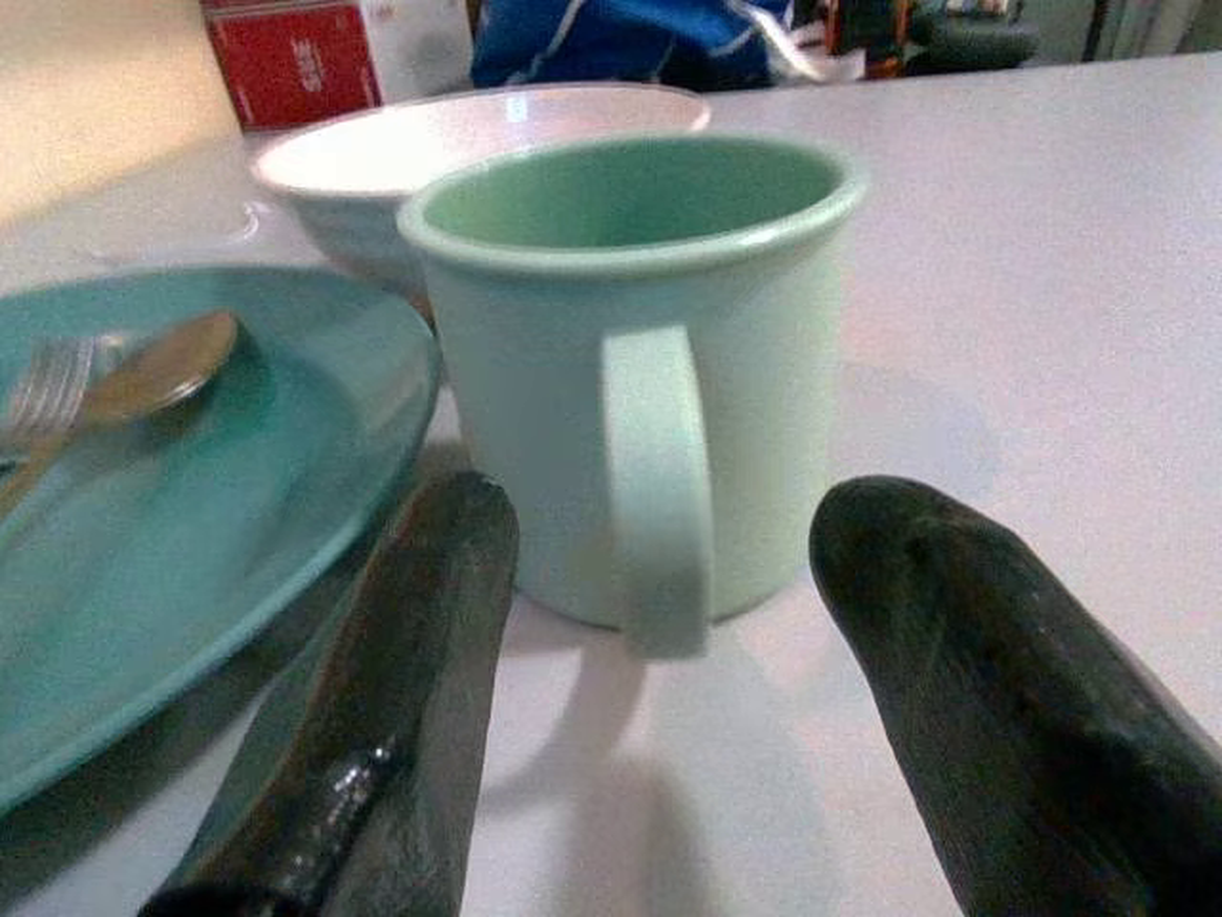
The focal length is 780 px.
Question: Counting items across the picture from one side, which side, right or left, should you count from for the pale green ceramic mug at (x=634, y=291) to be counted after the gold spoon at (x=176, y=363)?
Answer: Left

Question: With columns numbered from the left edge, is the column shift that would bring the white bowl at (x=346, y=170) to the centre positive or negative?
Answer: Positive

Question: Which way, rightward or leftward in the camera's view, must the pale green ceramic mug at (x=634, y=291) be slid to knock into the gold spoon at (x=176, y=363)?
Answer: Leftward

